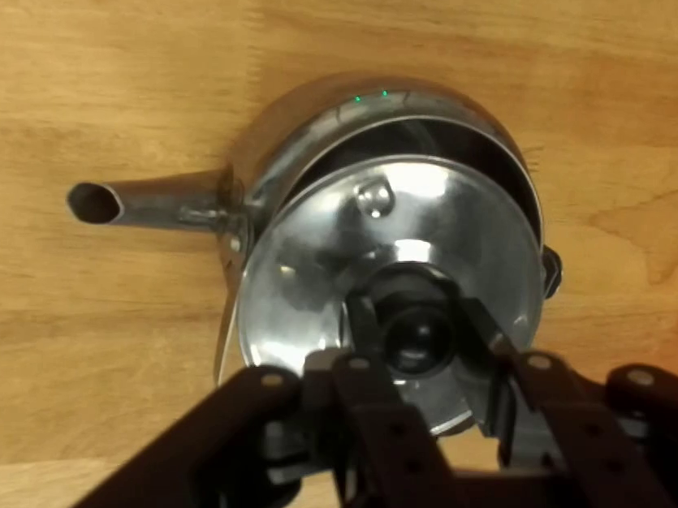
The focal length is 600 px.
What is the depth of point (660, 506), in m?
0.078
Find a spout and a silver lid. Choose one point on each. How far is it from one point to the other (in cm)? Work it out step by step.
Spout: at (177, 202), depth: about 20.7 cm
Silver lid: at (404, 208), depth: about 16.7 cm
Gap across the image: about 7.3 cm
Depth gap = 20.7 - 16.7 = 4.0 cm
Straight-line distance = sqrt(gap across the image^2 + depth gap^2) = sqrt(7.3^2 + 4.0^2) = 8.3 cm
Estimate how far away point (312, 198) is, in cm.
16.3
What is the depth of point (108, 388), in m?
0.266
